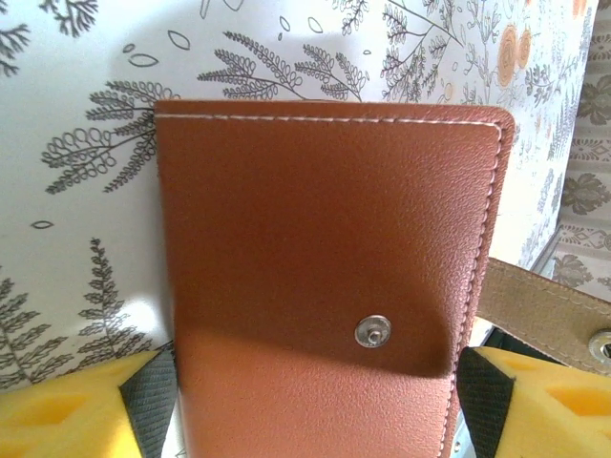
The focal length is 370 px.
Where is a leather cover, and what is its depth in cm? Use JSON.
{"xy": [317, 217], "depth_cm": 8.1}
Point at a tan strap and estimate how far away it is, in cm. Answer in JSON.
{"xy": [552, 317], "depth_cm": 10.9}
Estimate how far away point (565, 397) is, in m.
0.070
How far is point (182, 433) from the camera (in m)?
0.107
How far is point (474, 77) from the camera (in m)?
0.216
